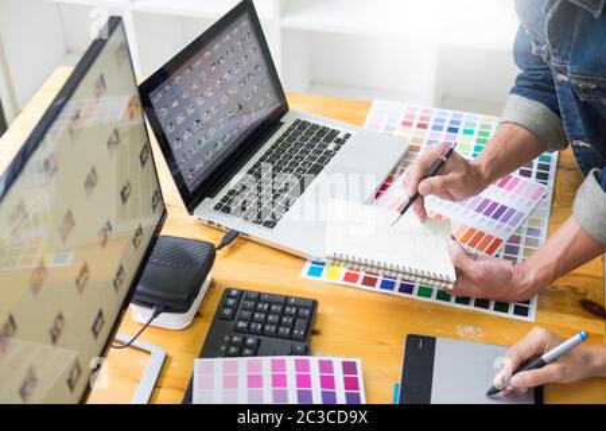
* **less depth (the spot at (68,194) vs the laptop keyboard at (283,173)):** the spot at (68,194)
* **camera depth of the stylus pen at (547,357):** 1.43 meters
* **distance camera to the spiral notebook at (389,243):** 1.59 meters
